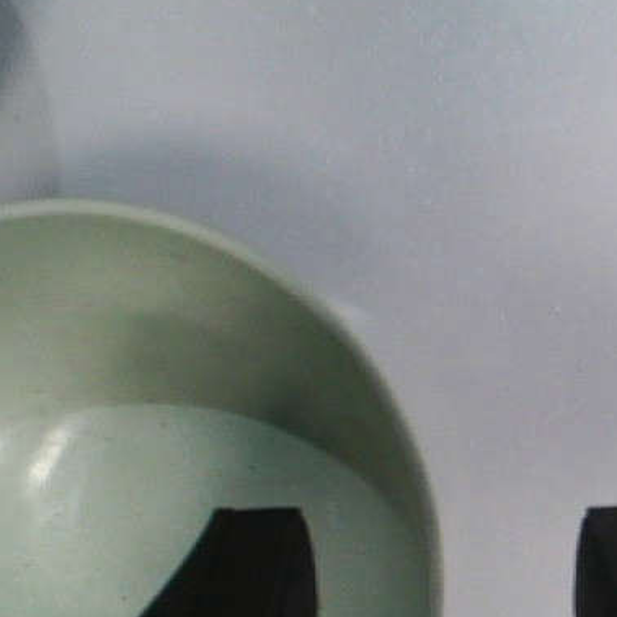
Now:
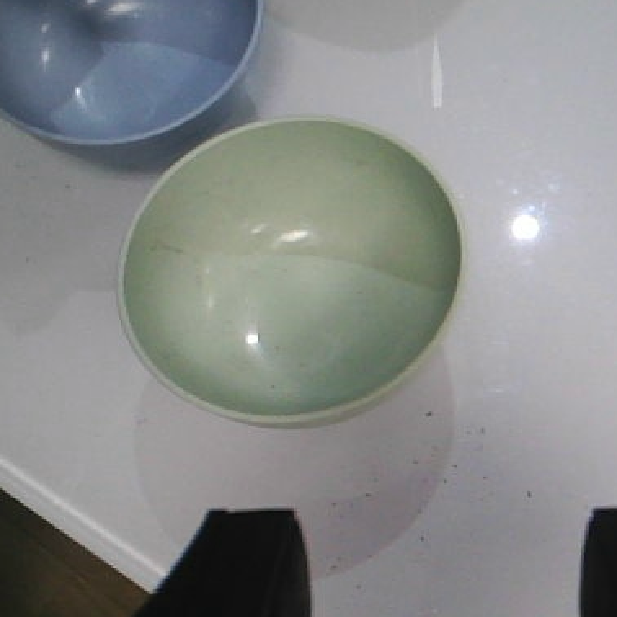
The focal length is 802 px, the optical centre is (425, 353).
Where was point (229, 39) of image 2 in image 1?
out of view
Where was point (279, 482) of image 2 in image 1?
out of view
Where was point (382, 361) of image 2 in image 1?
out of view
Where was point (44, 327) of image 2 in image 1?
out of view
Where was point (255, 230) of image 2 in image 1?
[0, 425]
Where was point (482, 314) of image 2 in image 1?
[479, 507]
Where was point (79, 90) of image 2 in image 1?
out of view
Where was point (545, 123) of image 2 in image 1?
[586, 51]
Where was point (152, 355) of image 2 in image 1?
out of view
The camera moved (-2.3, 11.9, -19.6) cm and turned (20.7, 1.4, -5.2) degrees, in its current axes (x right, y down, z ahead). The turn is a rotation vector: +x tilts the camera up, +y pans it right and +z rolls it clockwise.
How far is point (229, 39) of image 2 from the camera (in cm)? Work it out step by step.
Match in image 1: out of view, so can't triangulate
Depth: about 40.7 cm
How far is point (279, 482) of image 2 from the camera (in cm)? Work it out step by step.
Match in image 1: out of view, so can't triangulate
Depth: about 33.2 cm
